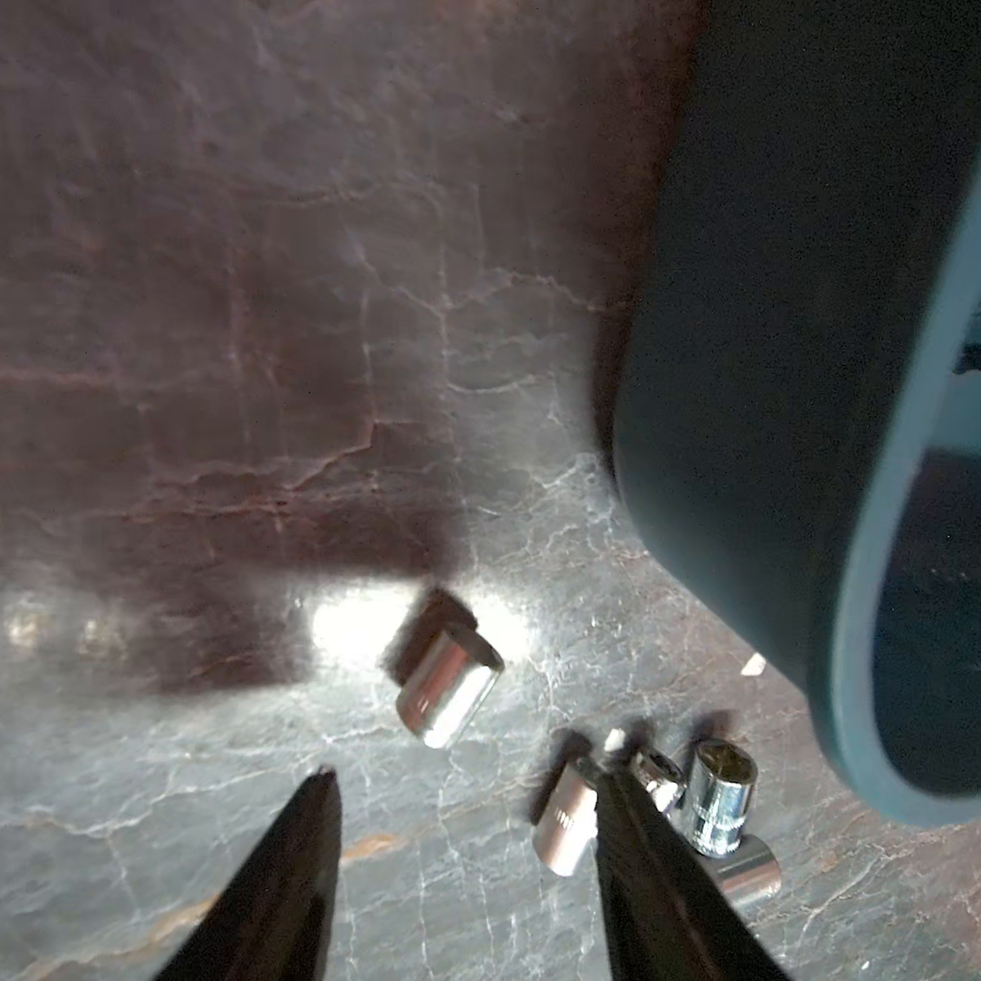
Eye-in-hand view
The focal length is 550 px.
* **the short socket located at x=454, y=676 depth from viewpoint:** 10.8 cm
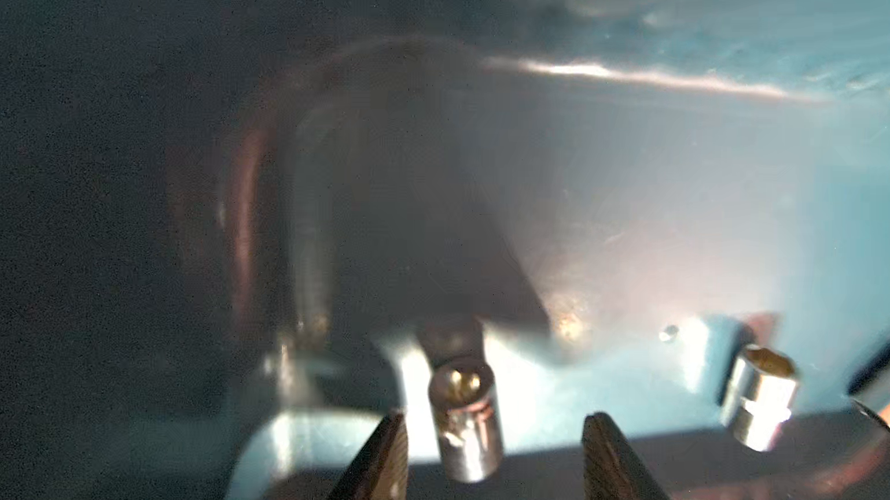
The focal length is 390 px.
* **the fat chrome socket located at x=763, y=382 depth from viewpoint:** 11.3 cm
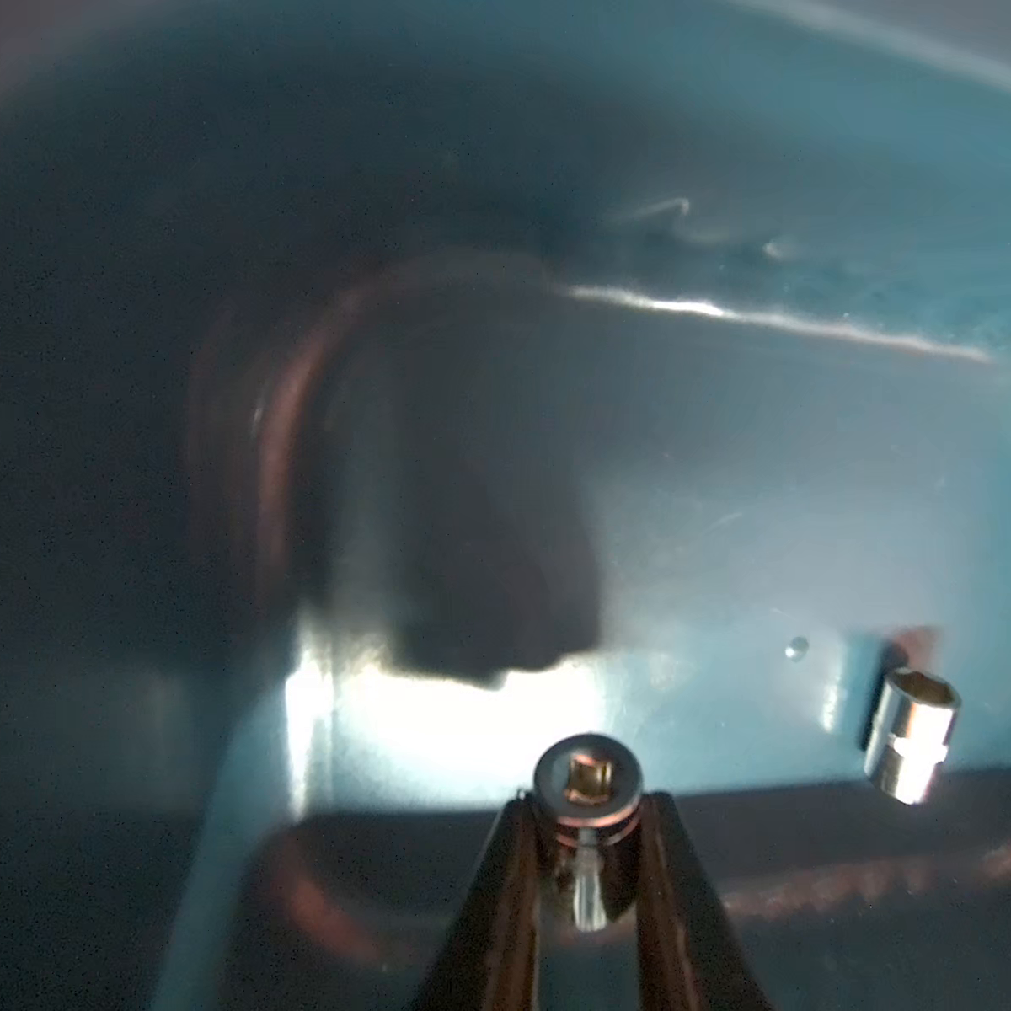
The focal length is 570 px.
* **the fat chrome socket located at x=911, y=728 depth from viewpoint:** 12.8 cm
